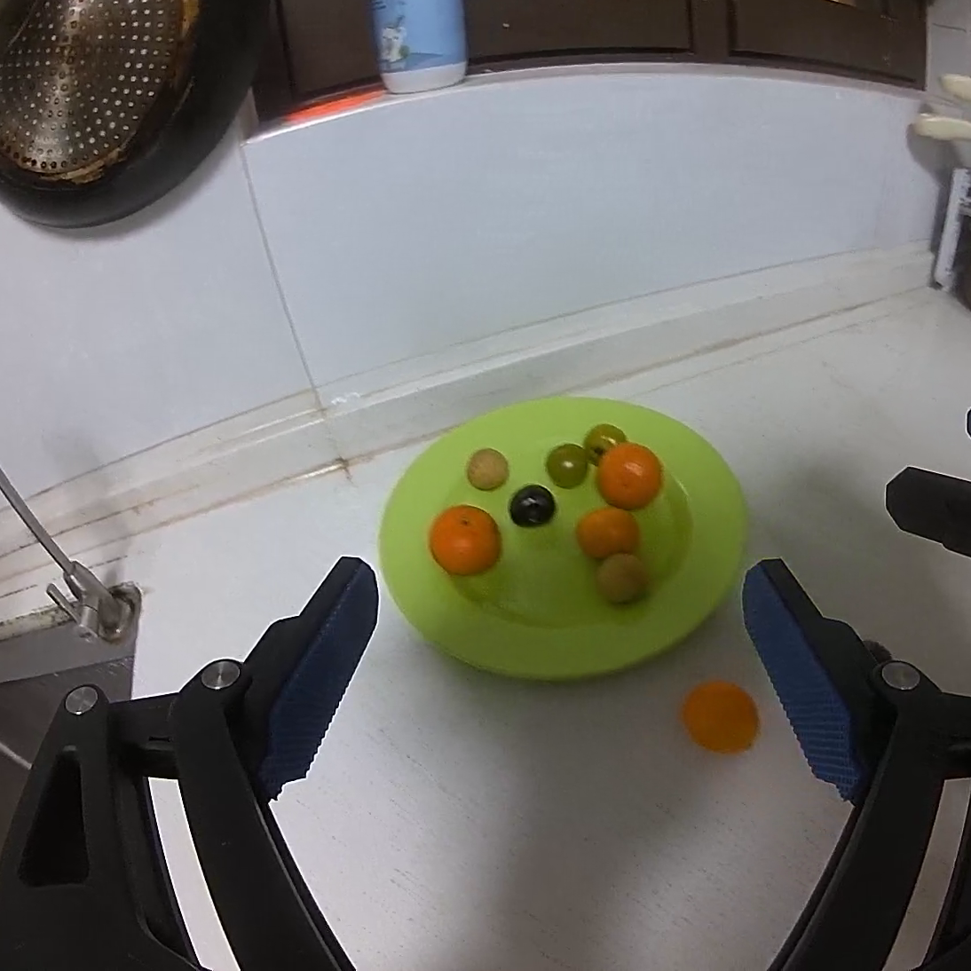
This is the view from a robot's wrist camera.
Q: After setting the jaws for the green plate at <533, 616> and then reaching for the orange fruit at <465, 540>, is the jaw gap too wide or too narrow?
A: too wide
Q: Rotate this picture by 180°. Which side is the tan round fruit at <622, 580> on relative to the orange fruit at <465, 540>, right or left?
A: left
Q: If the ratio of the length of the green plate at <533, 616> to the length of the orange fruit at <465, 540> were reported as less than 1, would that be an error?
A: yes
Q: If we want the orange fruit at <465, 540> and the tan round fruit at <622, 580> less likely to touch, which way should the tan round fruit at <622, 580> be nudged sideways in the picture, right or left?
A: right
